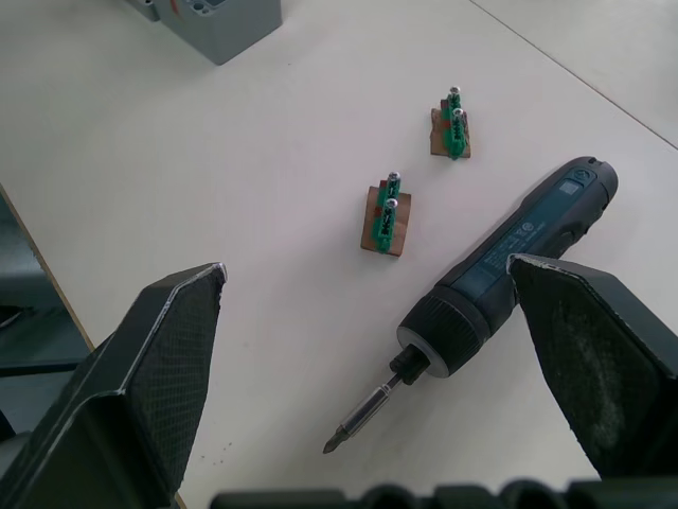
[request] What's the depth to pixel (381, 178), in metres?
[reply] about 0.272 metres
[request] How far does the camera sit from pixel (16, 150), in metres?
[reply] about 0.280 metres
[request] Could you tell me how far apart pixel (381, 178) and pixel (632, 376) really are, in metres?
[reply] about 0.221 metres
[request] Say how far pixel (16, 150) is from pixel (582, 308). Measure in metres.
[reply] about 0.344 metres
[request] Tell me the distance from the camera to pixel (500, 141). Measure in metres.
[reply] about 0.286 metres
[request] Camera-to-pixel (430, 384) range, in metres?
[reply] about 0.215 metres
